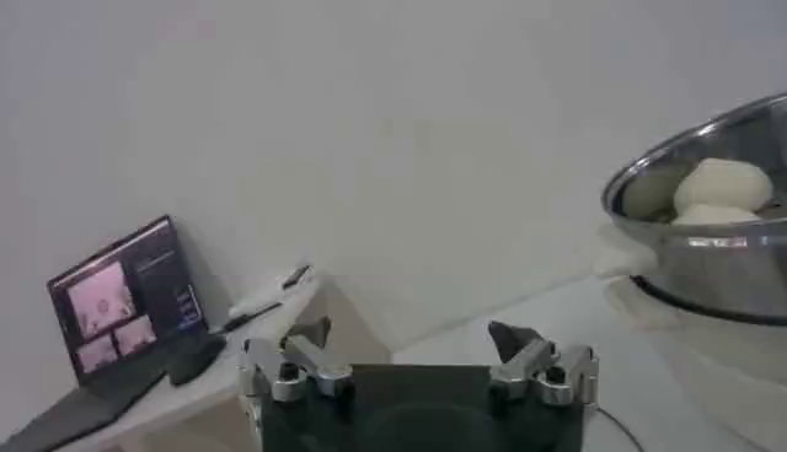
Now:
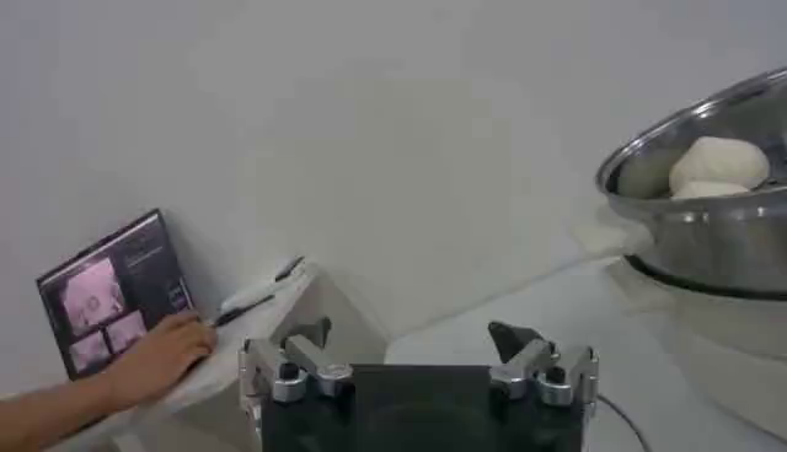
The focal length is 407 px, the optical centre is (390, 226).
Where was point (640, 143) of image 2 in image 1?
[644, 162]
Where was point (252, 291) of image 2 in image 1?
[260, 298]
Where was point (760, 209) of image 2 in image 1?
[764, 238]
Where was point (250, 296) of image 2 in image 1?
[258, 303]
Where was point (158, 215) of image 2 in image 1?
[167, 221]
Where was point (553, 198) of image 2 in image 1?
[559, 211]
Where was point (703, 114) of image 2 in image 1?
[707, 136]
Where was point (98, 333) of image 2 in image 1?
[107, 336]
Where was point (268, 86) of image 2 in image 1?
[279, 97]
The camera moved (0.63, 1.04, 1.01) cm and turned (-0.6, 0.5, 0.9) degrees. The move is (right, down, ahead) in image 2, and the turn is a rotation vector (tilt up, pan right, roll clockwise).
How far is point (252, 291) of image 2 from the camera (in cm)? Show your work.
Match in image 1: (260, 298)
Lens distortion: small
With the camera's turn undone = (260, 298) rotated by (0.6, -0.5, -0.9) degrees = (257, 296)
Parallax in x = 257 - 252 = 5 px, too small to triangulate
Depth by eye: about 76.7 cm
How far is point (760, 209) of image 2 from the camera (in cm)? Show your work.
Match in image 1: (764, 238)
Lens distortion: small
With the camera's turn undone = (764, 238) rotated by (0.6, -0.5, -0.9) degrees = (758, 228)
Parallax in y = 228 - 209 = 19 px
Pixels from centre = 228 - 226 = 2 px
Depth = (focal length * move down - pixels from centre * move ahead) / parallax = (407 * 1.04 - 2 * 1.01) / 19 = (423.28 - 2.02) / 19 = 421.26 / 19 = 22.2 cm
